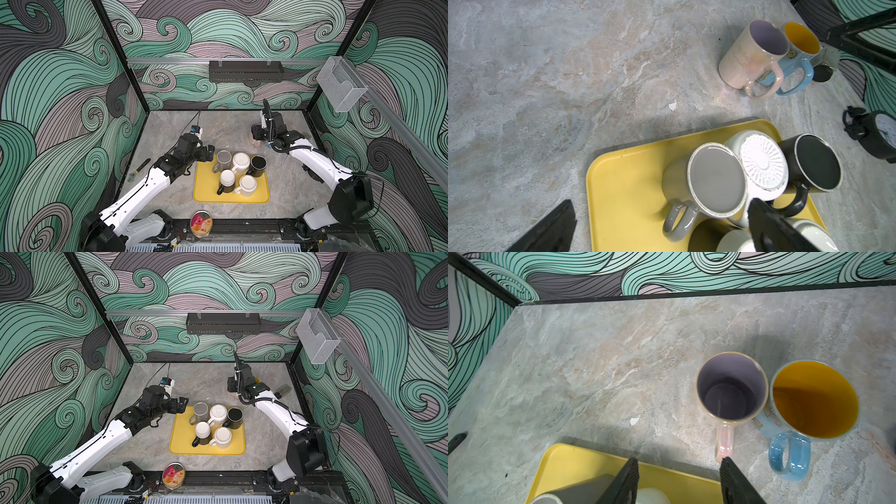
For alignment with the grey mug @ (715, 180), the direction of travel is right.
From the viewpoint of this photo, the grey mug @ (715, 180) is 8 in away.
